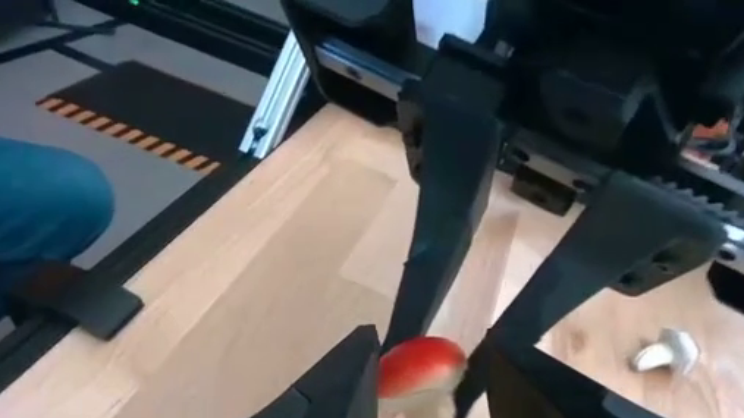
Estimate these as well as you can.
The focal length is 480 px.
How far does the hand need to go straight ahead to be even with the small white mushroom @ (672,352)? 14.4 centimetres
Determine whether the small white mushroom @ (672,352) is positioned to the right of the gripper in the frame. Yes
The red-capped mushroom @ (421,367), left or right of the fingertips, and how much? 0.3 centimetres left
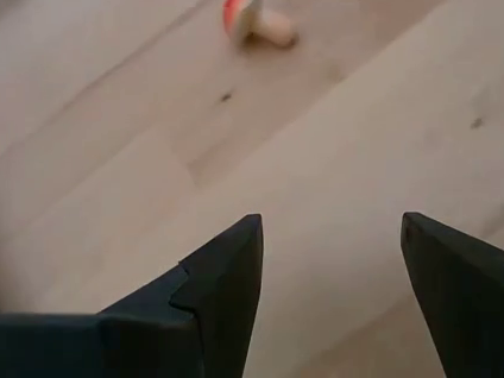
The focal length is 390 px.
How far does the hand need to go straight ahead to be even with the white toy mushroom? 10.3 centimetres
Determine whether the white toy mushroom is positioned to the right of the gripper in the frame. No
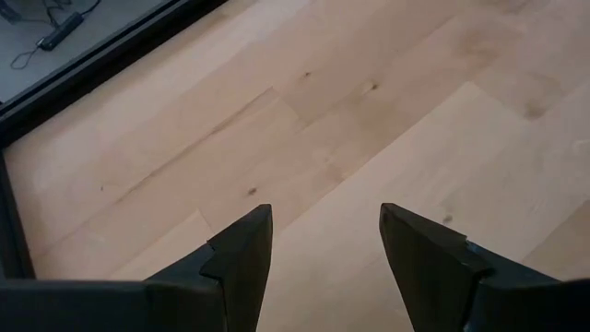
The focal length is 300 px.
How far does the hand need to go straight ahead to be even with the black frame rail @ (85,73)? 16.7 centimetres
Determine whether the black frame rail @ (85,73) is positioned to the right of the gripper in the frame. No
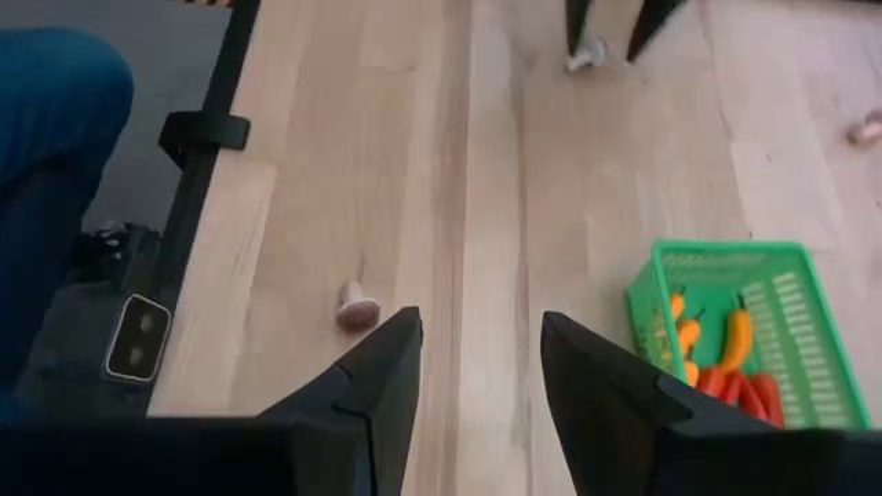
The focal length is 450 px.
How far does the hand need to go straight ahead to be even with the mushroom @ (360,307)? 14.7 centimetres
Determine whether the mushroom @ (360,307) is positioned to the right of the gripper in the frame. No
